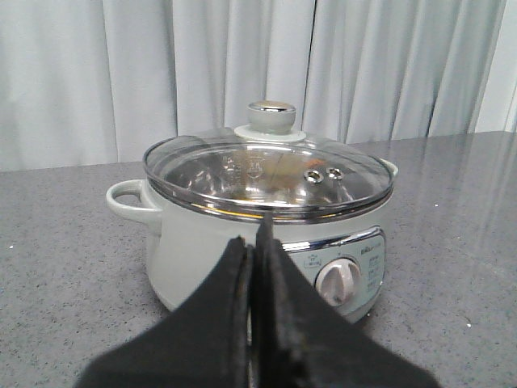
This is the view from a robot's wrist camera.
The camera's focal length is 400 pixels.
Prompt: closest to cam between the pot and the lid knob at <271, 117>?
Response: The pot.

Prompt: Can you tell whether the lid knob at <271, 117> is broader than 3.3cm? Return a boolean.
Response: True

